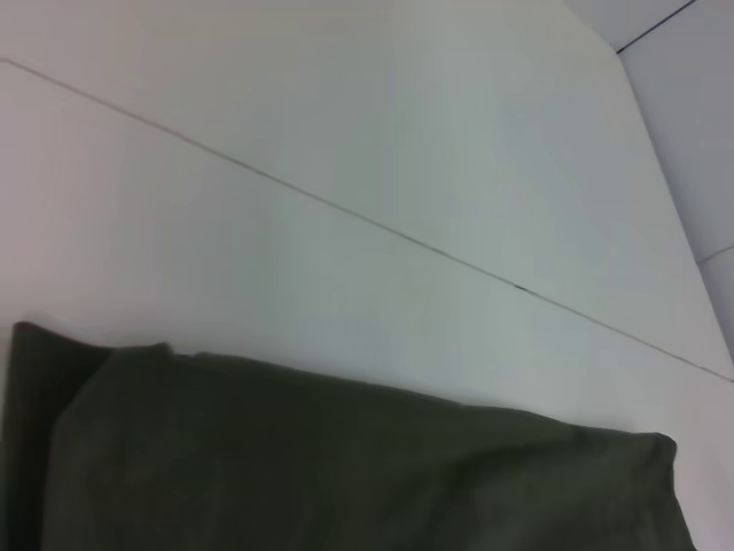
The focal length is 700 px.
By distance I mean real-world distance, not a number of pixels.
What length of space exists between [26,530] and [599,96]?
92.7 centimetres

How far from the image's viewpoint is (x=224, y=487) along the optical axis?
1.011 ft

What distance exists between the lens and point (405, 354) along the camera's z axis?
438mm

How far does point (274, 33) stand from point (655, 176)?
0.712 meters

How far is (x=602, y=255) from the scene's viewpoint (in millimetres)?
745

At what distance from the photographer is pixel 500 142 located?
681 mm

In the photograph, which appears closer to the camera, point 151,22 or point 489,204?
point 151,22

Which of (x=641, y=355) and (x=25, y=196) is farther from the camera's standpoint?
(x=641, y=355)

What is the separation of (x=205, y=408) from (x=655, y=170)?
35.14 inches

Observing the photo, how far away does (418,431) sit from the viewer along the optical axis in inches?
16.26

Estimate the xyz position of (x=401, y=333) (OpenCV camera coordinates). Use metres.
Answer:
(0.028, 0.034, 0.444)

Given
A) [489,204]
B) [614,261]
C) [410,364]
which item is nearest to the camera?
[410,364]

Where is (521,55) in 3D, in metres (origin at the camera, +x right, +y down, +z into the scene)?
(0.191, -0.264, 0.826)

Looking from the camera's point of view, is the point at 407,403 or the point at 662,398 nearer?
the point at 407,403

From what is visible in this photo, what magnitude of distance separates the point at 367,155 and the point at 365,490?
24.5 centimetres

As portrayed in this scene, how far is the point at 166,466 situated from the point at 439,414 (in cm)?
19.3

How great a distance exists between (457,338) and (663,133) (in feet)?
2.466

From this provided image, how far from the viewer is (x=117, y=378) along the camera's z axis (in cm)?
29.0

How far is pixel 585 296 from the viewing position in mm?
668

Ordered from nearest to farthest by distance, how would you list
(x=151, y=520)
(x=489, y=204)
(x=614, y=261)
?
(x=151, y=520) → (x=489, y=204) → (x=614, y=261)

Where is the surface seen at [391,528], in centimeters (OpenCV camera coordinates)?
(1.7, 12.8, 36.1)

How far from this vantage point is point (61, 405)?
27.2cm

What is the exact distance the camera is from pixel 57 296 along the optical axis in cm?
29.5
